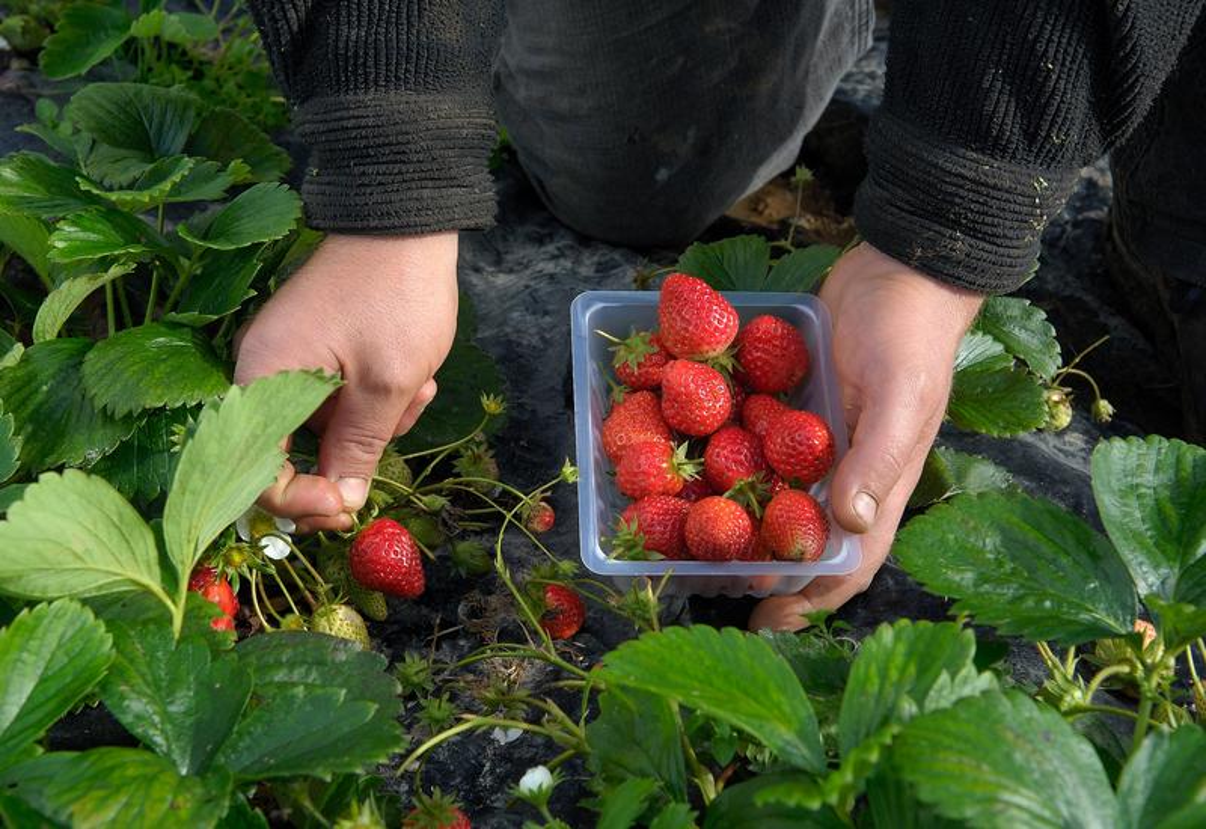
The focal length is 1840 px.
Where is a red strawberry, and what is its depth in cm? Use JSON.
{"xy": [695, 318], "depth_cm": 90.3}
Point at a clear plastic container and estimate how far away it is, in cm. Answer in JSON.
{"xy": [597, 463], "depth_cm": 93.3}
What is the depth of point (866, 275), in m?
0.915
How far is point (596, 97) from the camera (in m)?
1.193
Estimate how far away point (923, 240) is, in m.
0.879
